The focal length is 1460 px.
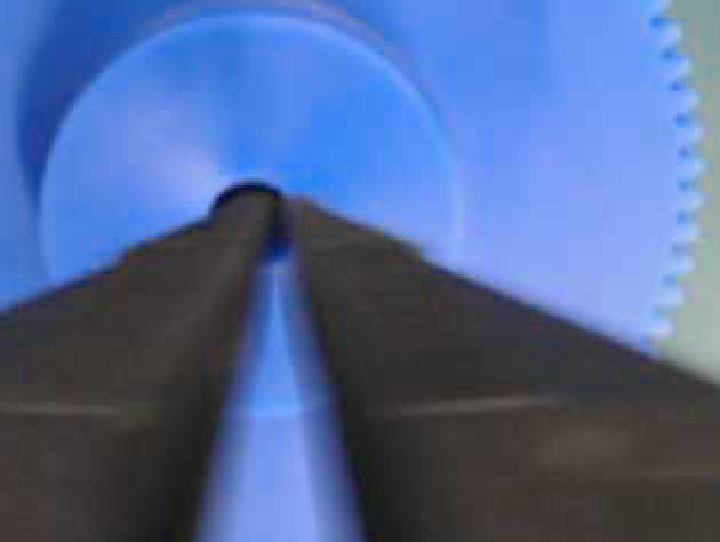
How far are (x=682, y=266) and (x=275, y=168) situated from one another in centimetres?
7.4

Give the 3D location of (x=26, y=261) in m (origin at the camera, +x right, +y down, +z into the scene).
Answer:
(-0.045, -0.001, 0.196)

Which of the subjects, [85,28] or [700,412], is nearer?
[700,412]

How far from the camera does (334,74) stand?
0.19 metres

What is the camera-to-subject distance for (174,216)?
0.19 meters

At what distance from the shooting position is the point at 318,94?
7.41 inches

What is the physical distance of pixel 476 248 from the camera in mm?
205

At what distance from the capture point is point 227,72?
18.6 cm

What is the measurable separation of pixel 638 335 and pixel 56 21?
102 mm

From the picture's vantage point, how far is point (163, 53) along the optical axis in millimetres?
185

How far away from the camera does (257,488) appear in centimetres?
22.1

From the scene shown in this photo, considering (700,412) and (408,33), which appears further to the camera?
(408,33)

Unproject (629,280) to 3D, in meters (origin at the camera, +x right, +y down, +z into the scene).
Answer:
(0.023, 0.001, 0.125)

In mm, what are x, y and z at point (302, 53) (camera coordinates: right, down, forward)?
(-7, -28, 186)

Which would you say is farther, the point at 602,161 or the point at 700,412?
the point at 602,161

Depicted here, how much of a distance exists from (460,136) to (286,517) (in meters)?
0.07

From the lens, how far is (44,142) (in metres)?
0.20

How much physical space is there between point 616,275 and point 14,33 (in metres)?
0.10

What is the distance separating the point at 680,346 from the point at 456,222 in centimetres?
8.6

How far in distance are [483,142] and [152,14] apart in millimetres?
49

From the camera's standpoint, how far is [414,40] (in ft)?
0.64
